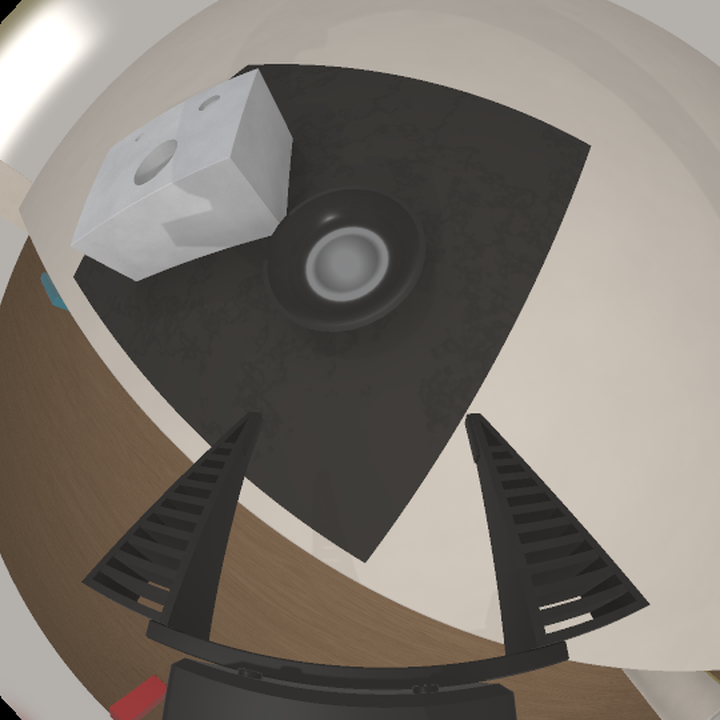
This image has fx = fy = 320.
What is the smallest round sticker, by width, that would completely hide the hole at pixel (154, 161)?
~0.037 m.
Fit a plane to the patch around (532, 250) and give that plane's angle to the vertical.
~90°.
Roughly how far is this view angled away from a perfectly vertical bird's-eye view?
~15°.
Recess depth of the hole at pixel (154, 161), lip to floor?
~0.014 m.
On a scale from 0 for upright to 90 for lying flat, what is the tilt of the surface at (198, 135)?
~90°.
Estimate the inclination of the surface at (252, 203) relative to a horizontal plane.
~90°.
